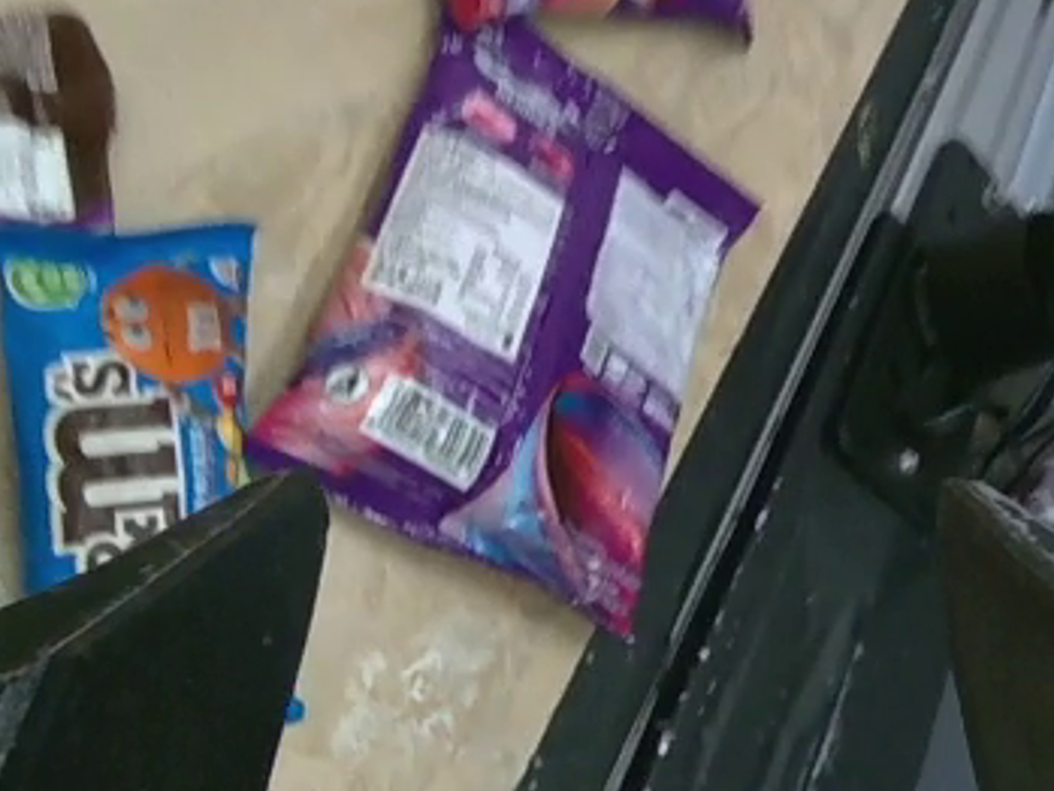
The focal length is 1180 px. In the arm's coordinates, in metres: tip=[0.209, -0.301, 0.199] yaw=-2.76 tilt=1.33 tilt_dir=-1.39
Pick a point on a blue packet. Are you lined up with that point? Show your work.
Blue packet: pixel (122, 327)
Spot straight below the gripper: (145, 650)
Offset right in the picture ≈ -0.024 m
Offset up in the picture ≈ 0.069 m
Picture right, in the arm's axes = (cos(yaw), sin(yaw)) = (cos(-2.76), sin(-2.76)) = (-0.928, -0.372)
Picture up, in the arm's axes = (-sin(yaw), cos(yaw)) = (0.372, -0.928)
Move = offset right × picture right + offset up × picture up = -0.024 × (-0.928, -0.372) + 0.069 × (0.372, -0.928) = (0.048, -0.055) m
Target = tip + move = (0.209, -0.301) + (0.048, -0.055) = (0.257, -0.356) m
Distance to move = √(0.048² + (-0.055)²) = 0.073 m
Lined up (within 0.02 m)? 0.073 ≥ 0.02, so no
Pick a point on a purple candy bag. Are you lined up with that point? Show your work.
Purple candy bag: pixel (484, 393)
Spot straight below the gripper: (145, 650)
Offset right in the picture ≈ 0.069 m
Offset up in the picture ≈ 0.073 m
Picture right, in the arm's axes = (cos(yaw), sin(yaw)) = (cos(-2.76), sin(-2.76)) = (-0.928, -0.372)
Picture up, in the arm's axes = (-sin(yaw), cos(yaw)) = (0.372, -0.928)
Move = offset right × picture right + offset up × picture up = 0.069 × (-0.928, -0.372) + 0.073 × (0.372, -0.928) = (-0.037, -0.093) m
Target = tip + move = (0.209, -0.301) + (-0.037, -0.093) = (0.172, -0.394) m
Distance to move = √((-0.037)² + (-0.093)²) = 0.100 m
Lined up (within 0.02 m)? 0.100 ≥ 0.02, so no
